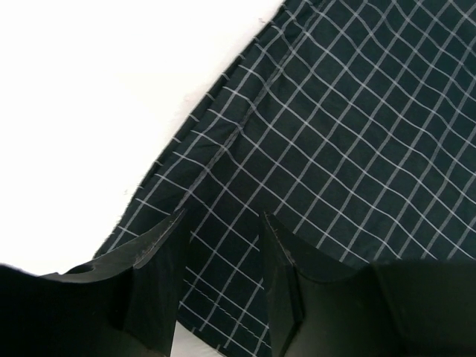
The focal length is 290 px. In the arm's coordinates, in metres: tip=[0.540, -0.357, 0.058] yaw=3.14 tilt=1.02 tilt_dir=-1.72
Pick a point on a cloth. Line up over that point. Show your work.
Cloth: at (336, 128)
Where the gripper would land: (218, 216)
Error right in the image ≈ 0.074 m
Error up in the image ≈ 0.055 m
Image right, in the arm's axes = (cos(yaw), sin(yaw)) = (cos(3.14), sin(3.14)) = (-1.000, 0.002)
Image up, in the arm's axes = (-sin(yaw), cos(yaw)) = (-0.002, -1.000)
Move = error right × image right + error up × image up = 0.074 × (-1.000, 0.002) + 0.055 × (-0.002, -1.000) = (-0.074, -0.055) m
Target = tip + move = (0.540, -0.357) + (-0.074, -0.055) = (0.466, -0.412) m
Length of the move = √((-0.074)² + (-0.055)²) = 0.092 m
Lined up already (within 0.02 m)? 0.092 ≥ 0.02, so no
